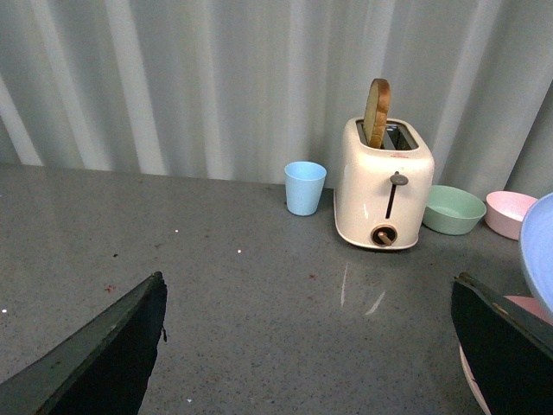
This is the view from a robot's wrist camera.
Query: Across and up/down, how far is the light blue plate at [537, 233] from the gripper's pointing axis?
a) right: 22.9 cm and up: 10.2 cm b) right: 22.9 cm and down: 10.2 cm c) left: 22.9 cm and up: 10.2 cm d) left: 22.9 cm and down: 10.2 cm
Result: b)
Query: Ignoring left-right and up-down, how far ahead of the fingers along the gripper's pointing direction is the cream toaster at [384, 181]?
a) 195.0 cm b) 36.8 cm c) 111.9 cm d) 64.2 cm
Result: b)
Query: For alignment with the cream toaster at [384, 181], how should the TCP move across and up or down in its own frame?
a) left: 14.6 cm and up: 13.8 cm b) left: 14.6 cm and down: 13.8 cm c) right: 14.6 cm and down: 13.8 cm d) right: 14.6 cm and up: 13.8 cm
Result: c)
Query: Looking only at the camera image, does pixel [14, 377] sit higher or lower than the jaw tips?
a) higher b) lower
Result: b)
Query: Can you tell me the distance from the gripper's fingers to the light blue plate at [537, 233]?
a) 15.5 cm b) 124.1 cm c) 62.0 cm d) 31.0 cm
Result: d)
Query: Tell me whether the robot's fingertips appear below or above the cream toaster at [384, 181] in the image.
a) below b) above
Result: a)
